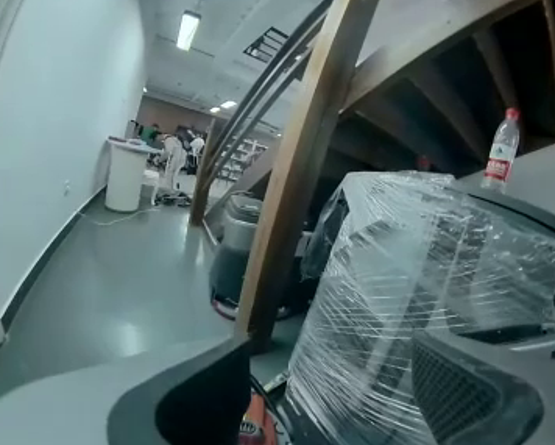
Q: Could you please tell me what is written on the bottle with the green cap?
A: The bottle in view has a red cap rather than a green one, and the writing on its label is too blurry to read.
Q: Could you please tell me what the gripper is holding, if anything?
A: The gripper does not appear to be holding anything.
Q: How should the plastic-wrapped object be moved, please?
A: Carefully, without tearing the wrap.
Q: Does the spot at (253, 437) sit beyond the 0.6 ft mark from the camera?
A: yes
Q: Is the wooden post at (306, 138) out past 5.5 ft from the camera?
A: no
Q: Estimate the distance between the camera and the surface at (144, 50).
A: 8.9 ft
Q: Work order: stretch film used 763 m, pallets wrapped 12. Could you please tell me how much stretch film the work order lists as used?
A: 763 m
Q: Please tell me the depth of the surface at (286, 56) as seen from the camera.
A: 4.2 ft
